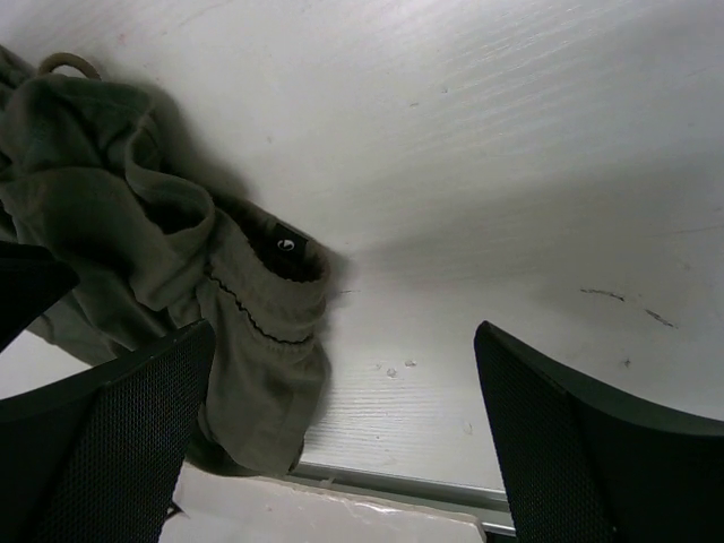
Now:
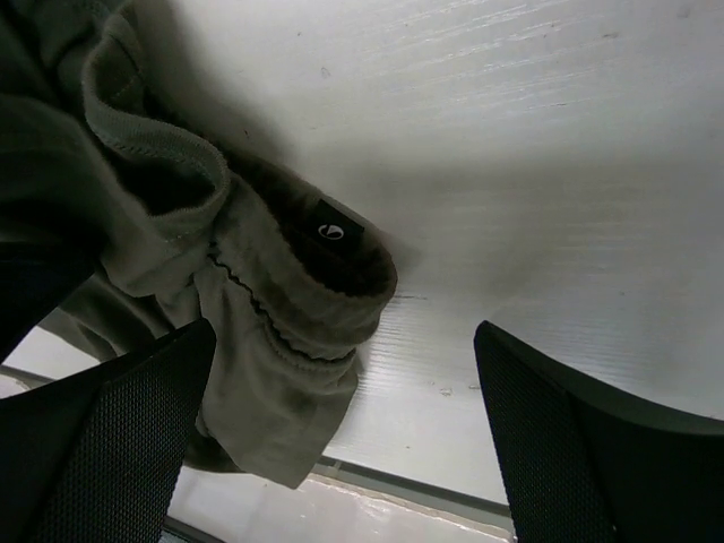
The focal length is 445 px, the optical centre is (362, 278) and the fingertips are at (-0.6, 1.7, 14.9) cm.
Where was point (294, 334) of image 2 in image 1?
[262, 320]
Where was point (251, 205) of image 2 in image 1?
[230, 227]
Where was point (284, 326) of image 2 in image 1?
[255, 315]
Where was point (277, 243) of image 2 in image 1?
[247, 251]
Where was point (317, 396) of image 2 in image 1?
[292, 385]
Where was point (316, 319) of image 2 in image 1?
[275, 306]
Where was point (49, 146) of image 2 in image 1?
[103, 199]
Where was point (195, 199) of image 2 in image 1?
[193, 225]
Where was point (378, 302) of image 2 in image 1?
[316, 288]
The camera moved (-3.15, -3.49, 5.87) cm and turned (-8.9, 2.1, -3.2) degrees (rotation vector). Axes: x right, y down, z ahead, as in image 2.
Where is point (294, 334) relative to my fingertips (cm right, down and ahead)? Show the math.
Same point in image 1: (262, 320)
Lens distortion: small
Corrected for the turn = (262, 320) rotated by (8.9, -2.1, 3.2) degrees = (245, 245)
Shift in y = 245 - 334 = -89 px
Pixels from centre = 245 - 278 = -33 px
Depth = (focal length × move down - pixels from centre × move ahead) / shift = (445 × (-3.49) - (-33) × 5.87) / (-89) = (-1553.05 - (-193.71)) / (-89) = -1359.34 / (-89) = 15.3 cm
Right of the camera = (x - centre x) × depth / focal length = (294 - 362) × 15.3 / 445 = -2.3 cm
Down from the camera = (y - centre y) × depth / focal length = (334 - 278) × 15.3 / 445 = 1.9 cm
Offset = (right, down, depth) - fingertips = (-2.3, 1.9, 15.3) - (-0.6, 1.7, 14.9) = (-1.7, 0.2, 0.4) cm
Would the fingertips close on that exact spot? yes
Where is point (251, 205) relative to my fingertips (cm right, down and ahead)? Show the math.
Same point in image 1: (230, 227)
Lens distortion: small
Corrected for the turn = (230, 227) rotated by (8.9, -2.1, 3.2) degrees = (213, 146)
Shift in y = 146 - 205 = -59 px
Pixels from centre = 146 - 278 = -132 px
Depth = (focal length × move down - pixels from centre × move ahead) / shift = (445 × (-3.49) - (-132) × 5.87) / (-59) = (-1553.05 - (-774.84)) / (-59) = -778.21 / (-59) = 13.2 cm
Right of the camera = (x - centre x) × depth / focal length = (251 - 362) × 13.2 / 445 = -3.3 cm
Down from the camera = (y - centre y) × depth / focal length = (205 - 278) × 13.2 / 445 = -2.2 cm
Offset = (right, down, depth) - fingertips = (-3.3, -2.2, 13.2) - (-0.6, 1.7, 14.9) = (-2.7, -3.9, -1.7) cm
Would the fingertips close on that exact spot? no
